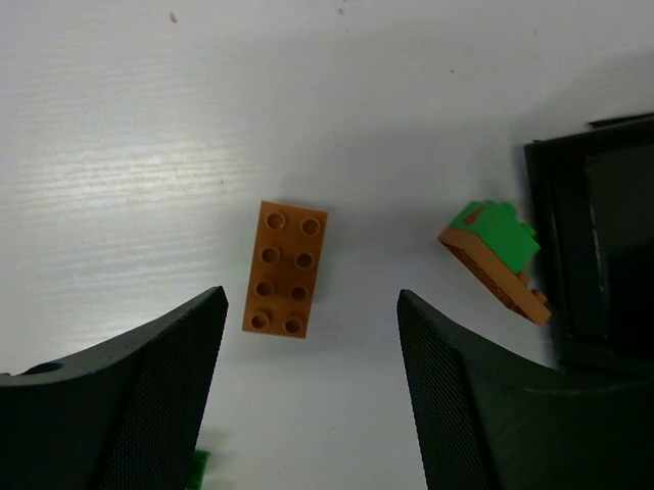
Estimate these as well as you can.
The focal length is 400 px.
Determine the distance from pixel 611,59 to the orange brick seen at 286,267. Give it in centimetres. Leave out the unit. 21.0
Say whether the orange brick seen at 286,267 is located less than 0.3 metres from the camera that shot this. yes
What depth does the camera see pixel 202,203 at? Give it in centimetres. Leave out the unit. 20.6
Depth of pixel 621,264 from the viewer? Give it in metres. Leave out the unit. 0.189
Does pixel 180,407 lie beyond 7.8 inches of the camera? no
